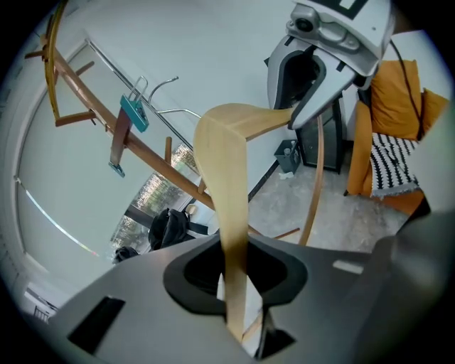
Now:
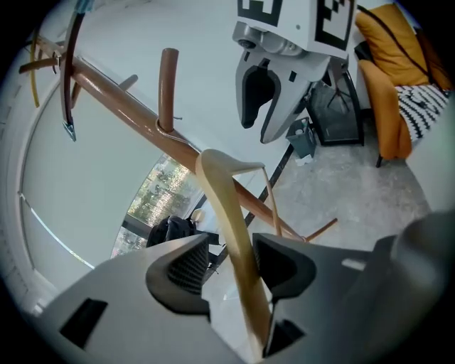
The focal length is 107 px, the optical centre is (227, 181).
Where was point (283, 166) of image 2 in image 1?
[268, 176]
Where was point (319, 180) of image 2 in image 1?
[293, 195]
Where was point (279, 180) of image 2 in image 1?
[262, 188]
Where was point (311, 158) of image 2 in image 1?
[292, 174]
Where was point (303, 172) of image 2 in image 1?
[283, 185]
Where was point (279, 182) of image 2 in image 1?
[262, 189]
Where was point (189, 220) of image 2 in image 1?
[184, 212]
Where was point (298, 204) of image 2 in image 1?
[273, 211]
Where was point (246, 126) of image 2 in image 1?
moved
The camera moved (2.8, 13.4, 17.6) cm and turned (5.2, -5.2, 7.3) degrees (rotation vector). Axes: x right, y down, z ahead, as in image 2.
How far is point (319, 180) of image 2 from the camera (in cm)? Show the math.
Same point in image 1: (293, 195)
Lens distortion: too large to triangulate
Depth by eye ~ 67.1 cm
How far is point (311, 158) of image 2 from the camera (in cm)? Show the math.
Same point in image 1: (292, 174)
Lens distortion: too large to triangulate
Depth by eye ~ 79.5 cm
